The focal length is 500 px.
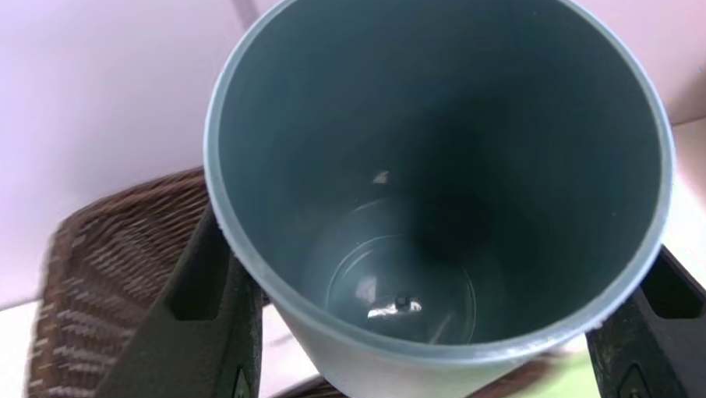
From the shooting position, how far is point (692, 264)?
0.358 metres

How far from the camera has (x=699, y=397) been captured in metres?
0.069

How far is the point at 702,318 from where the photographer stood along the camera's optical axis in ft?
0.267

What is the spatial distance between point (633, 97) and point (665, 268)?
0.116ft

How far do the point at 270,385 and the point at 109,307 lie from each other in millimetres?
127

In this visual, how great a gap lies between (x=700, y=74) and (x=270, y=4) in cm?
34.0

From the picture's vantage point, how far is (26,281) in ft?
1.454

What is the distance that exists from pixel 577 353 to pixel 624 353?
0.921ft

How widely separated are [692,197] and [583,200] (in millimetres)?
365

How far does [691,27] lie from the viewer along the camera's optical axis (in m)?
0.347

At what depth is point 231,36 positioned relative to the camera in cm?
29.7

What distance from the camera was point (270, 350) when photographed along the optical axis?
33.8 cm

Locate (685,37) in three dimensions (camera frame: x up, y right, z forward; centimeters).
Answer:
(11.9, 24.4, 35.2)

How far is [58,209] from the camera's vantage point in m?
0.383

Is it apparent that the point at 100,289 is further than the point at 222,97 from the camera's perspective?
Yes

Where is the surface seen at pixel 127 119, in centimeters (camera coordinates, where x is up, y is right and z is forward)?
(5.2, -14.6, 32.9)

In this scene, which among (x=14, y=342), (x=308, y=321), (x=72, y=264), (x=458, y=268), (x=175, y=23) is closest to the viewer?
(x=308, y=321)

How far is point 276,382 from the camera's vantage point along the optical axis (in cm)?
32.6

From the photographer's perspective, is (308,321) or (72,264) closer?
(308,321)

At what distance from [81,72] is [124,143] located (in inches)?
2.31

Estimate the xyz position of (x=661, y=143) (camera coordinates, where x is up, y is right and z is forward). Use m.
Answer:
(0.008, 0.046, 0.073)

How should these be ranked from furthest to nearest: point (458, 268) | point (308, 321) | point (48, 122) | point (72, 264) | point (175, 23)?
1. point (72, 264)
2. point (48, 122)
3. point (175, 23)
4. point (458, 268)
5. point (308, 321)

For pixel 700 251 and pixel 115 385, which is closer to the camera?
pixel 115 385
